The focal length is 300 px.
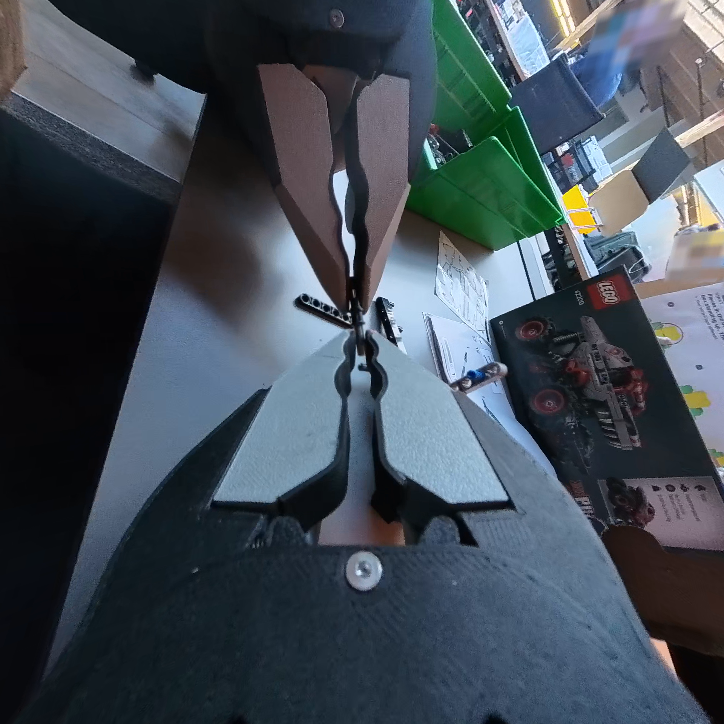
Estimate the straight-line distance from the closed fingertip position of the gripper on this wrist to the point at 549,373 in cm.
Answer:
28.3

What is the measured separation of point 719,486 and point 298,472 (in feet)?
1.156

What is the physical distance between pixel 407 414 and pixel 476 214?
1.210ft

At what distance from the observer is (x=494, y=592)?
47 millimetres

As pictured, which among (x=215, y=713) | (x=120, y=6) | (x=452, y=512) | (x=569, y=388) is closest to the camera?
(x=215, y=713)

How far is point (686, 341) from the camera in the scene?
0.384 meters

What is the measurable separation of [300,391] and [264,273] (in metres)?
0.111

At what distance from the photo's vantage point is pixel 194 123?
1150 millimetres

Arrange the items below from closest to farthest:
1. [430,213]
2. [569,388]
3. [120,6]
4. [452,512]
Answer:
[452,512], [120,6], [569,388], [430,213]

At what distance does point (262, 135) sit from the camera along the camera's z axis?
12.0cm

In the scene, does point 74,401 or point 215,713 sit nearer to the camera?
point 215,713

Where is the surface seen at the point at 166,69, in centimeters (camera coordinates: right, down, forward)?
(-12.5, -18.8, 19.5)

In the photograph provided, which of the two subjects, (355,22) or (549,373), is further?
(549,373)

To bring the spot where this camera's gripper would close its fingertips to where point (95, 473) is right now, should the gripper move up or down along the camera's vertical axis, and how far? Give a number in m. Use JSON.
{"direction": "down", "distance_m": 0.055}

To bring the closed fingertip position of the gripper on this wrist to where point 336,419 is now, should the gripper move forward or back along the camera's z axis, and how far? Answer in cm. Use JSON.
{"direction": "back", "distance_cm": 6.8}

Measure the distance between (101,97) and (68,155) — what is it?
1.033 meters

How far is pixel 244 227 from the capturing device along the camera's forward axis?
0.180 meters

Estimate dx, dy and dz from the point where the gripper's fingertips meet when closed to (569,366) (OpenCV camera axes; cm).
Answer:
(22.3, 1.9, 17.4)

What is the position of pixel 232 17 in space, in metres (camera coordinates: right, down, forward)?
(-0.047, -0.125, 0.111)

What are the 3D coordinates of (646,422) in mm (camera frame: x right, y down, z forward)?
(260, 55, 277)

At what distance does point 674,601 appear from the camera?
0.916ft

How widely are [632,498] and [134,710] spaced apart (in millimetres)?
373

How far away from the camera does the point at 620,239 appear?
2.106 m

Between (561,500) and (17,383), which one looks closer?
(561,500)

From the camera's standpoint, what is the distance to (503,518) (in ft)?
0.203

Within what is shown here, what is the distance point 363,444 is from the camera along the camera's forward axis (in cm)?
18.9

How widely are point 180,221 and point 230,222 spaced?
2.8 centimetres
